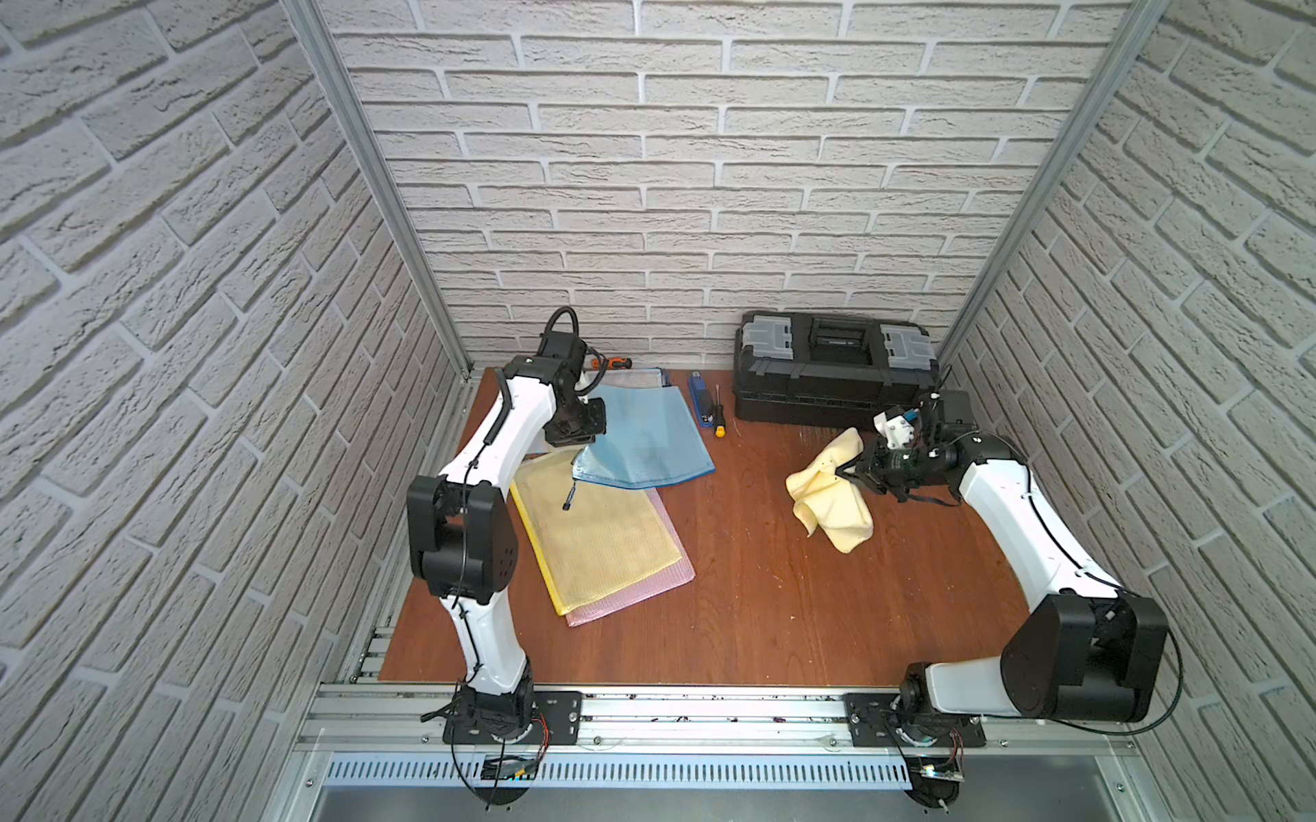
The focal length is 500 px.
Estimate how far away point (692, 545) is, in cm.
93.9
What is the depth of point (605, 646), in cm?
82.8
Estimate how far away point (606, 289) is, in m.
1.11
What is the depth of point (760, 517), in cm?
97.1
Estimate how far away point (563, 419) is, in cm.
75.1
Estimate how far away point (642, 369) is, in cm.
123.0
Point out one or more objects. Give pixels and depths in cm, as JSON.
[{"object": "pink document bag", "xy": [680, 574], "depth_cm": 89.5}, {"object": "black plastic toolbox", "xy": [799, 368], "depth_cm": 99.6}]
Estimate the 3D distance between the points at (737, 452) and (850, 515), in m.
0.32
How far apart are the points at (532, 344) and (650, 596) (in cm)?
67.9
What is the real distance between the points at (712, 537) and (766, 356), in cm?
37.6
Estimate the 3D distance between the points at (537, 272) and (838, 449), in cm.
71.9
